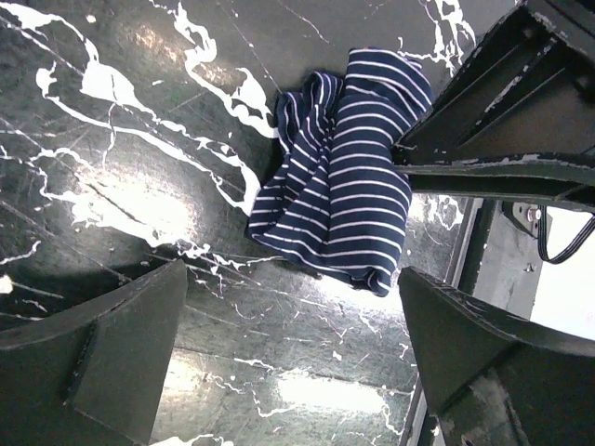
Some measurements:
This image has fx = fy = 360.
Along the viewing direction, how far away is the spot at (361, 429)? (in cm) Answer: 23.4
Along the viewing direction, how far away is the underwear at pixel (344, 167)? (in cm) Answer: 16.9
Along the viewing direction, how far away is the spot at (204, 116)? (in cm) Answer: 15.8
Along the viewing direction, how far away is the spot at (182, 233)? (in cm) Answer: 15.6
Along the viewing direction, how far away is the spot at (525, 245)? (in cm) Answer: 34.8
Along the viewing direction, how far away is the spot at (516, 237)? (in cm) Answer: 33.8
